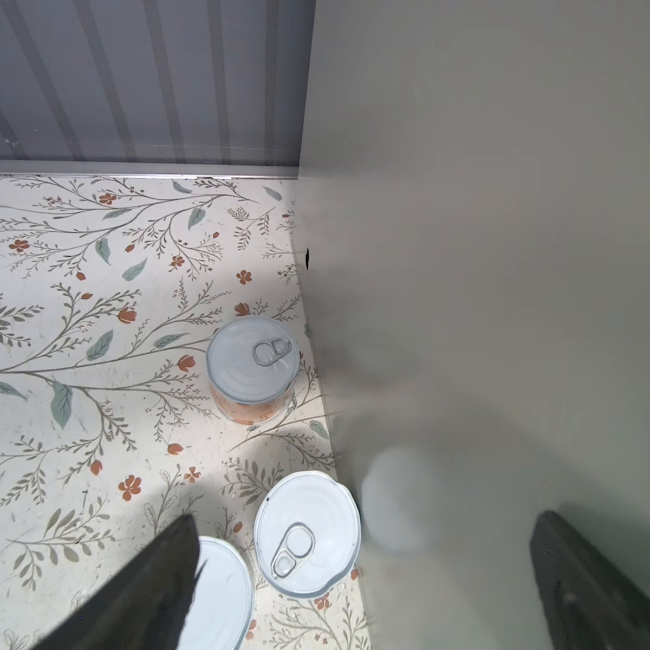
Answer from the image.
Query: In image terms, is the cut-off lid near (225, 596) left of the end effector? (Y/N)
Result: Y
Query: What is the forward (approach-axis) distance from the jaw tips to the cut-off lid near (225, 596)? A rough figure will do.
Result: around 0.07m
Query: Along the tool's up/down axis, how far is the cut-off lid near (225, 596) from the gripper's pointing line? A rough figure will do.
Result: down by 0.16m
